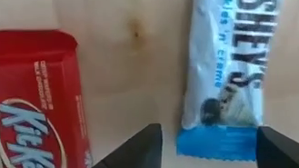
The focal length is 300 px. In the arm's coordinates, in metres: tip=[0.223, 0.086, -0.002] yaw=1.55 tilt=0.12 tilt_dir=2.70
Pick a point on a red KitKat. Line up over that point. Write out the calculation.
Red KitKat: at (28, 125)
Spot straight below the gripper: (214, 135)
Error right in the picture: about -0.063 m
Error up in the picture: about 0.007 m
Picture right, in the arm's axes = (cos(yaw), sin(yaw)) = (cos(1.55), sin(1.55)) = (0.021, 1.000)
Picture up, in the arm's axes = (-sin(yaw), cos(yaw)) = (-1.000, 0.021)
Move = error right * picture right + error up * picture up = -0.063 * (0.021, 1.000) + 0.007 * (-1.000, 0.021) = (-0.008, -0.063) m
Target = tip + move = (0.223, 0.086) + (-0.008, -0.063) = (0.215, 0.023) m
Distance to move = sqrt((-0.008)^2 + (-0.063)^2) = 0.064 m
Already lined up (within 0.02 m)? 0.064 >= 0.02, so no
